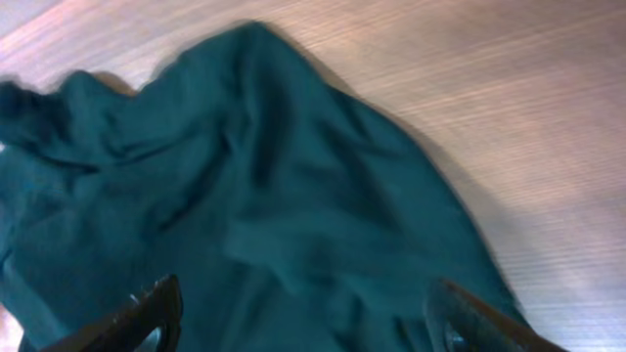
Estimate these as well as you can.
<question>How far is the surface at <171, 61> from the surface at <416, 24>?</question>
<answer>approx. 22.7 cm</answer>
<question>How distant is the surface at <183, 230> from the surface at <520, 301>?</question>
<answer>approx. 27.0 cm</answer>
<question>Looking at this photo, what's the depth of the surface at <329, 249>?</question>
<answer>approx. 24.0 cm</answer>
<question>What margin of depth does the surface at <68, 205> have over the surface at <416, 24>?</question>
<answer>approx. 9.6 cm</answer>
